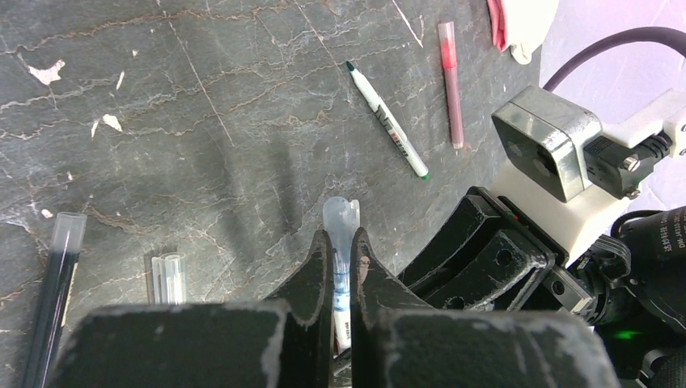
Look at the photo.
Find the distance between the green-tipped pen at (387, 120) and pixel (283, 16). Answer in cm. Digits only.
10.3
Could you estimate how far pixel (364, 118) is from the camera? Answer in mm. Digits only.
255
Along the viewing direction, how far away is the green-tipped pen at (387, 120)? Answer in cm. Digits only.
26.1
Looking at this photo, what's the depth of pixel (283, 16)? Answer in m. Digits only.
0.193
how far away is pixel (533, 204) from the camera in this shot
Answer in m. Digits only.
0.175
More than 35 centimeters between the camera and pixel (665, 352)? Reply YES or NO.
NO
